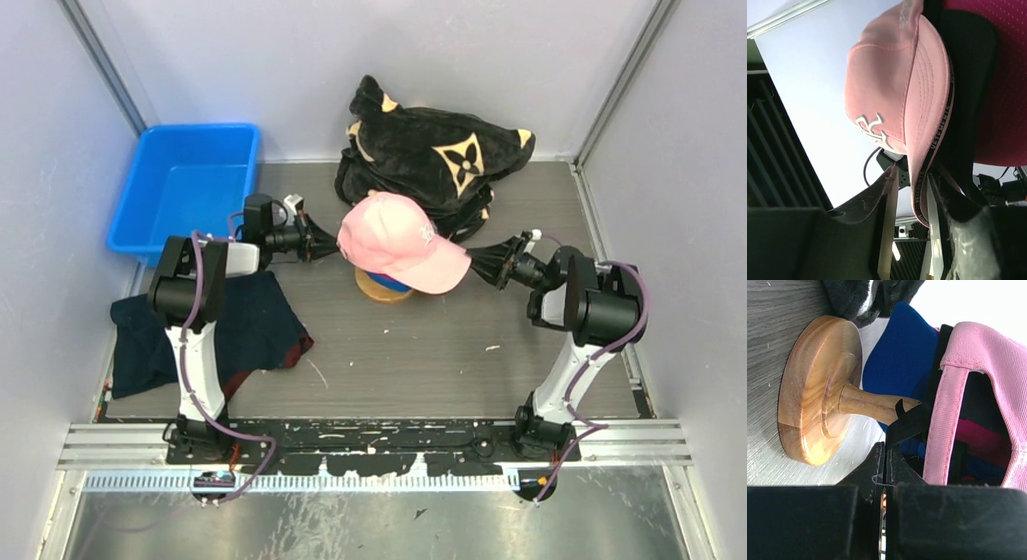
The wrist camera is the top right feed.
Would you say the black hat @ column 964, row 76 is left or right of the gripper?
right
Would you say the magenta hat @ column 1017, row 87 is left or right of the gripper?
right
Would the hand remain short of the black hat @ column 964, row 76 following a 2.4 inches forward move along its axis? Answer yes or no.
no
